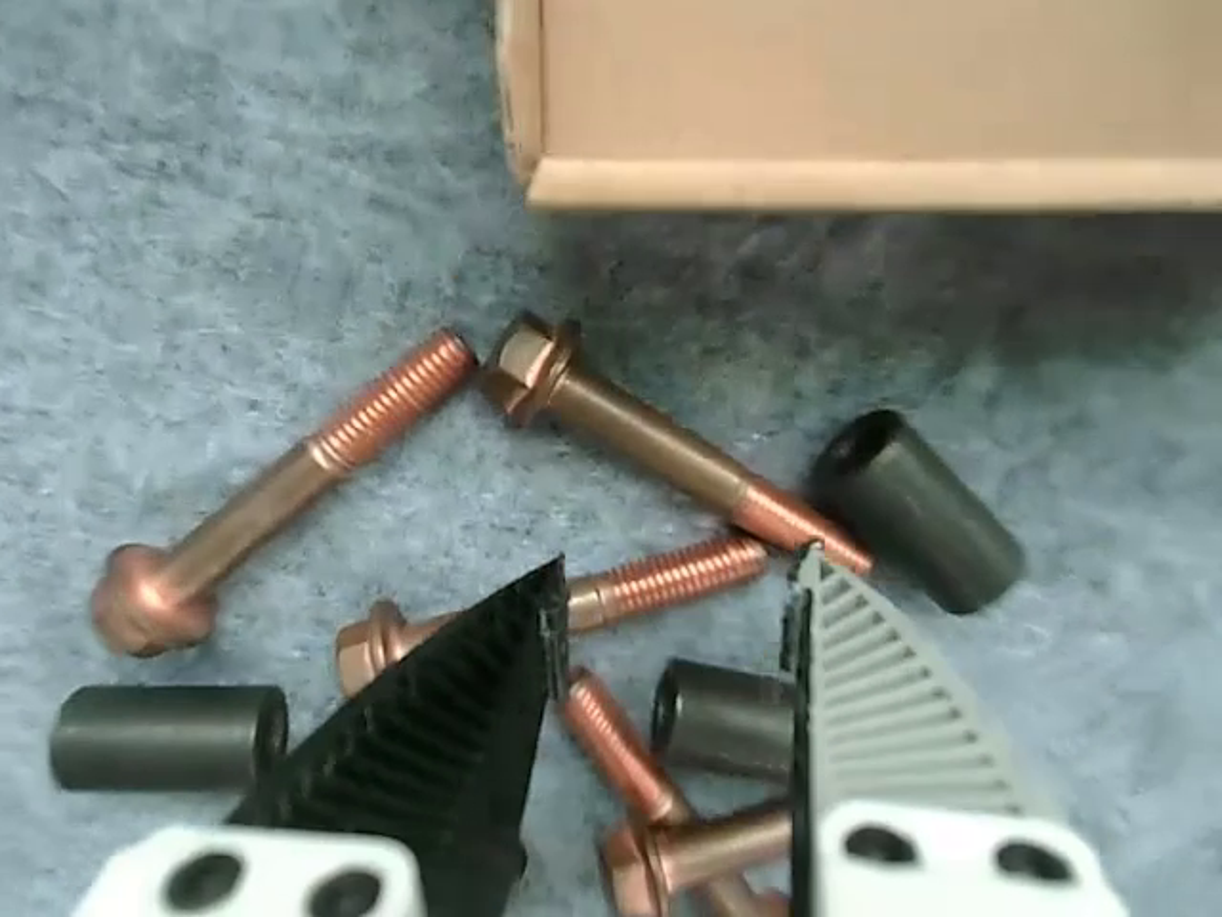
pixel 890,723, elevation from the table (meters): 0.063
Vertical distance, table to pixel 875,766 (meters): 0.070
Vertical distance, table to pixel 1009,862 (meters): 0.082
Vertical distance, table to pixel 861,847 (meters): 0.080
